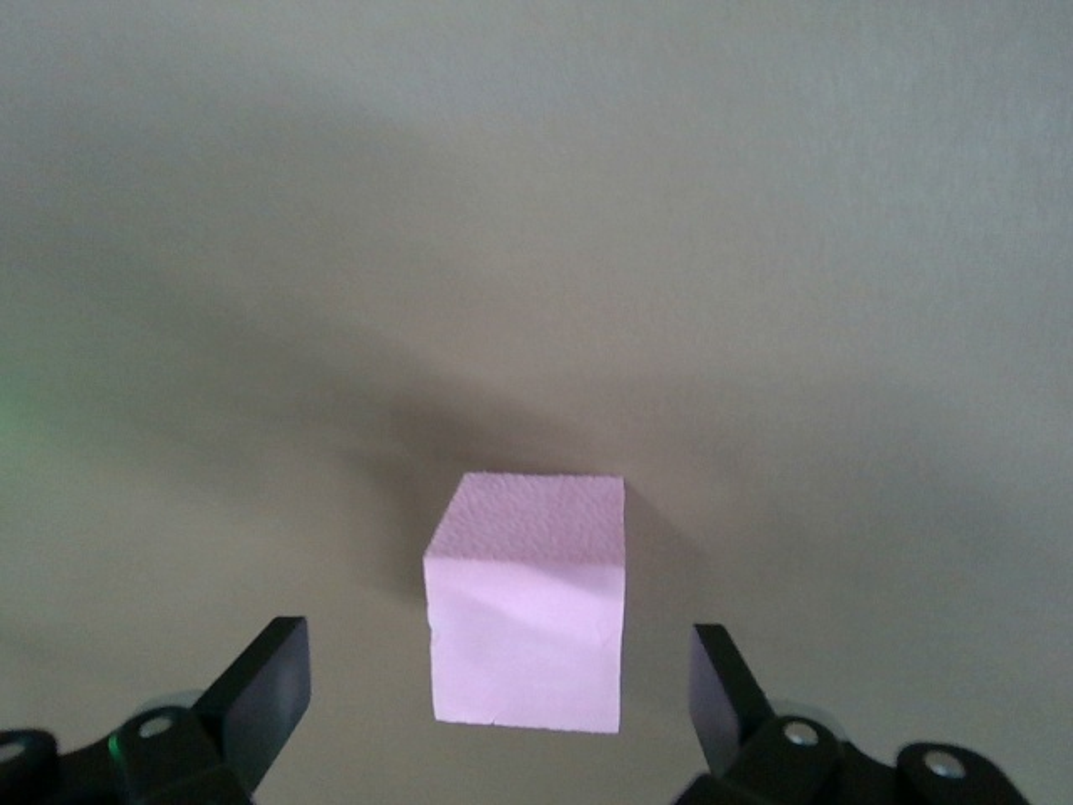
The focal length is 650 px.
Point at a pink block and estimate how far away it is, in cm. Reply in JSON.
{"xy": [528, 623], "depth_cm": 18.9}
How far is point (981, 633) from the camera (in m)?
0.244
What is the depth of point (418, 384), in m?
0.231
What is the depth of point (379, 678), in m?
0.285
